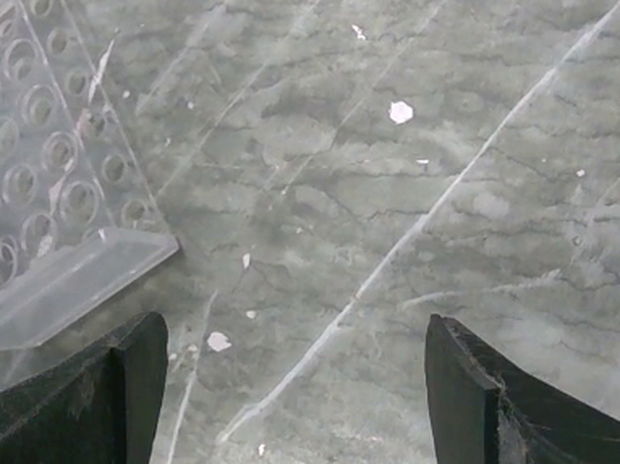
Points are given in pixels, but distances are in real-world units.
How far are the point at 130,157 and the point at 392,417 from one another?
0.129 meters

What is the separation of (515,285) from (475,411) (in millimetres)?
95

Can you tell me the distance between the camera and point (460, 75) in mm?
206

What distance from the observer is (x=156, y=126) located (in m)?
0.249

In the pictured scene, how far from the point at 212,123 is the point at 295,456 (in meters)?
0.113

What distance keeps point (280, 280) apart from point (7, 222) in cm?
12.1

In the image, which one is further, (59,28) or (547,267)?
(59,28)

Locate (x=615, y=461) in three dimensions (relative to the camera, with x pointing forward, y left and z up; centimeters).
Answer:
(7.0, -3.1, -2.3)

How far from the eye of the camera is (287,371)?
221 millimetres

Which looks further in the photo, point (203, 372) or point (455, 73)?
point (203, 372)

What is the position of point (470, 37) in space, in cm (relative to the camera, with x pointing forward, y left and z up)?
(20.6, -4.7, 5.7)

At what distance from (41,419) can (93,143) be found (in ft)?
0.597

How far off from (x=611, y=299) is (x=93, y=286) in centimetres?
17.2

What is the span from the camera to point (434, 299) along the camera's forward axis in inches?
8.02

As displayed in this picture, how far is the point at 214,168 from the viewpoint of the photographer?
238 mm

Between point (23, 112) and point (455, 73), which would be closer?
point (455, 73)

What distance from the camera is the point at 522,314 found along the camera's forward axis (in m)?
0.193

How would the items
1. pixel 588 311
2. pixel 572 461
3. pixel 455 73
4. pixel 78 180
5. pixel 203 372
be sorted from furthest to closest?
pixel 78 180, pixel 203 372, pixel 455 73, pixel 588 311, pixel 572 461

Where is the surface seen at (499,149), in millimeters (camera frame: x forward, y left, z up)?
(199, -54, 23)

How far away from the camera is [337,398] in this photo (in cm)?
21.3

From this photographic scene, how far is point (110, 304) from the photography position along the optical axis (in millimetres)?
250

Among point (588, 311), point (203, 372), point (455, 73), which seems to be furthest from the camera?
point (203, 372)

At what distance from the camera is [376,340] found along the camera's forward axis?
0.210m
